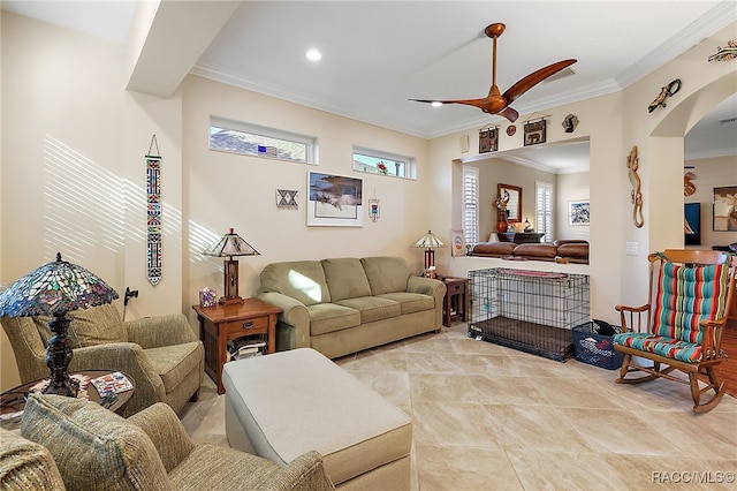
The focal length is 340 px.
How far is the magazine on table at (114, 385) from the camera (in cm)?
170.1
